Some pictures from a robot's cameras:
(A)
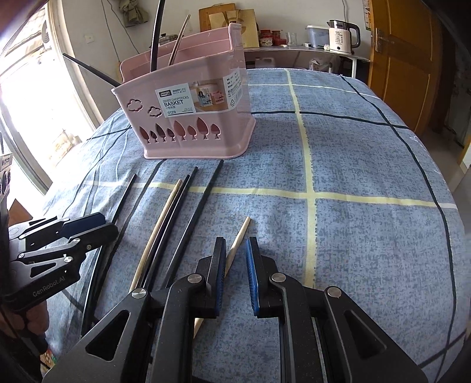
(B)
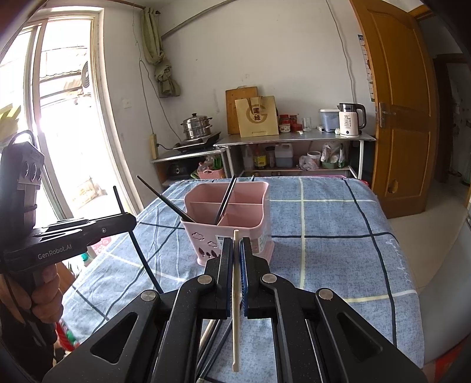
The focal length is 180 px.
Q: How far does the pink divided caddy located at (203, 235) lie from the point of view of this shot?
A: 30.3 cm
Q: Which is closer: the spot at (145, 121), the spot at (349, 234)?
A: The spot at (349, 234)
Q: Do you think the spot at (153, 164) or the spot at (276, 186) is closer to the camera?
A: The spot at (276, 186)
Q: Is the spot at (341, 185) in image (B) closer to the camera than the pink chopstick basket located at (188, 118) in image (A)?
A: No
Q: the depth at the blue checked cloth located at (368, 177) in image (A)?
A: 14.0 cm
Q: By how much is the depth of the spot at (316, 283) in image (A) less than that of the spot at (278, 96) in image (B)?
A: 129.6 cm
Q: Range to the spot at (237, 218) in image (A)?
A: 14.2 cm
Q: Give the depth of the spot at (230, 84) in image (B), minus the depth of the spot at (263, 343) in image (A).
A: 137.9 cm
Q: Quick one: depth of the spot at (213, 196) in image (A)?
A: 16.0 cm
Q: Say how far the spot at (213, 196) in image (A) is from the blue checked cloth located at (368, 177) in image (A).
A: 15.1 cm
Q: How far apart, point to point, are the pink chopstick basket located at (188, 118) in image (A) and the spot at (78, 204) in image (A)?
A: 20.9 cm
